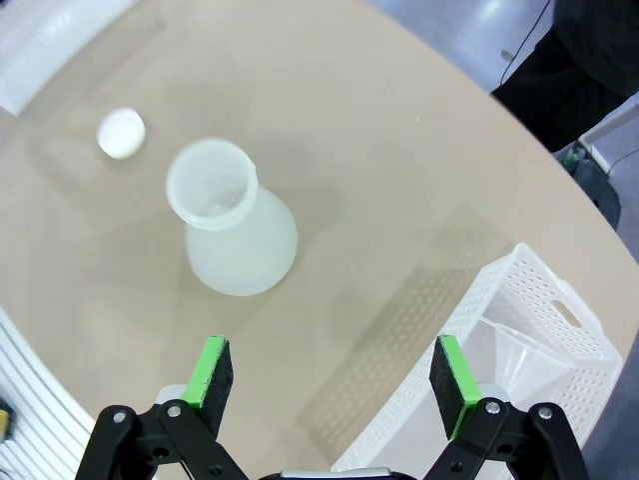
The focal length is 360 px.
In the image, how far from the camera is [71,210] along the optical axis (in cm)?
32.8

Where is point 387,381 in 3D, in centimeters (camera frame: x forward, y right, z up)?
(33.7, 6.6, -13.3)

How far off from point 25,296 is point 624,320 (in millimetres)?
771

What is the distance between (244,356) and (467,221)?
0.272 metres

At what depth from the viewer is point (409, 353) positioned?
34.4 centimetres

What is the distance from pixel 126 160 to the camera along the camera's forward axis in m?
0.343

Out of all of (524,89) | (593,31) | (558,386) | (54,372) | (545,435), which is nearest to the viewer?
(545,435)

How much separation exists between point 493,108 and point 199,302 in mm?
416

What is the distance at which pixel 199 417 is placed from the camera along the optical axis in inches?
3.71

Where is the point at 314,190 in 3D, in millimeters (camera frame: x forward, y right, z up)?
(360, -7, 57)

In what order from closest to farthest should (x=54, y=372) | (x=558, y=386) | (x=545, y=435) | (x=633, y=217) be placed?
(x=545, y=435) < (x=54, y=372) < (x=558, y=386) < (x=633, y=217)

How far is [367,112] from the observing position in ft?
1.249

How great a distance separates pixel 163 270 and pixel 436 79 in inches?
15.07

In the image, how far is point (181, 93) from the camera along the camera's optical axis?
1.185 feet

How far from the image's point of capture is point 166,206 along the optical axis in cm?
34.1

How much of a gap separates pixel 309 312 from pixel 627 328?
45.9cm

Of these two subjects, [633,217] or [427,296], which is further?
[633,217]

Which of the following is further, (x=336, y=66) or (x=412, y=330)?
(x=336, y=66)

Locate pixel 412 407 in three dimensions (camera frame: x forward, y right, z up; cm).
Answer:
(26.4, 7.3, -12.8)

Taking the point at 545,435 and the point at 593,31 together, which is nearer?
the point at 545,435

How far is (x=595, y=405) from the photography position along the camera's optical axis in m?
0.285

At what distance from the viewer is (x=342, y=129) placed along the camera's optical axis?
374mm

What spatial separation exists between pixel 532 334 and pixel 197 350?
0.364 meters
